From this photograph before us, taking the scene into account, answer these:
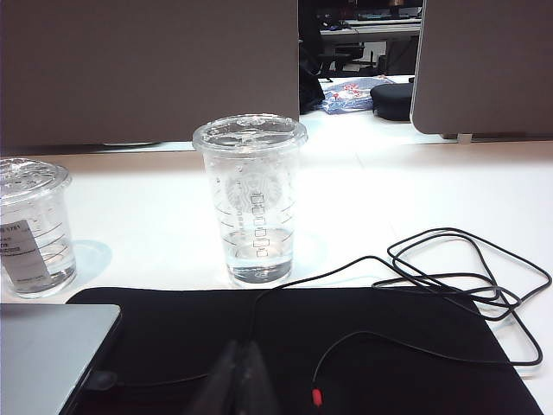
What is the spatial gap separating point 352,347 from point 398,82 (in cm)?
94.9

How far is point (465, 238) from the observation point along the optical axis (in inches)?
17.31

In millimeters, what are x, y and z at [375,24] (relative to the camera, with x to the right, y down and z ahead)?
(829, -1601, 3483)

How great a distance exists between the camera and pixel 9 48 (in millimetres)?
635

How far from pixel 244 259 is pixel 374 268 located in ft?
0.433

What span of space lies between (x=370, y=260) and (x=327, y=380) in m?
0.162

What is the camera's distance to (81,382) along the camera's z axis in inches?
10.19

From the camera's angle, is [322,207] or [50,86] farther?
[50,86]

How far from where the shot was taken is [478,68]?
2.153 feet

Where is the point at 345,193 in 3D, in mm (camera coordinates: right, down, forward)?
(90, -18, 554)

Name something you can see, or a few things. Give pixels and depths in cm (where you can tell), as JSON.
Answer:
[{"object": "looped thin black cable", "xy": [449, 277]}, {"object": "black cloth mat", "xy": [390, 346], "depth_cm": 29.4}]

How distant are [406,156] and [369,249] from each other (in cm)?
31.1

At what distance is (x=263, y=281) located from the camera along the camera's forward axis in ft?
1.204

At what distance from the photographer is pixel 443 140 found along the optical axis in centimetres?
74.4

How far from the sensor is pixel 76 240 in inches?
18.08

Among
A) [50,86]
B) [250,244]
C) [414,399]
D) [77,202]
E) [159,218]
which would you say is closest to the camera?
[414,399]

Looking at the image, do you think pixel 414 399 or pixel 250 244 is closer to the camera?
pixel 414 399

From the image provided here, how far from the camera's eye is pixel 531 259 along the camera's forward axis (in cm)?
39.9
